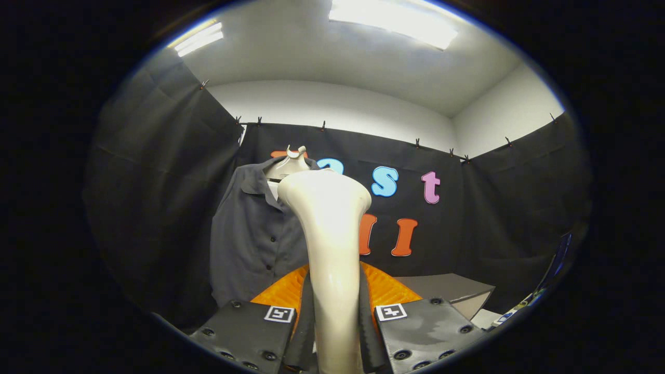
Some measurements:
Of the point at (228, 91) and the cream-white garment steamer at (332, 244), which lies nearer to the camera?
The cream-white garment steamer at (332, 244).
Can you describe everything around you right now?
My gripper is holding a tall, smooth, cream-white object that looks like a handheld garment steamer, with a dark grey buttoned shirt hanging just behind it. Black curtains are clipped up around the area, and large orange, blue and pink letters are fixed to the back one. White walls and ceiling lights show above the curtains, and there is a box-like shape at the lower right.
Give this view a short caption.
A gripper holds a cream-white object in front of a hanging dark shirt and a black curtain with colourful letters.
Need depth of the point at (442, 256) from the camera.
About 111.8cm.
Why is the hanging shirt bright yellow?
The hanging shirt isn't yellow; it's dark grey.
How much extra depth does the point at (366, 89) have over the point at (457, 291)?
About 190.9cm.
I'm wondering how far the point at (457, 291) is from the cream-white garment steamer at (332, 244).
About 66.2cm.
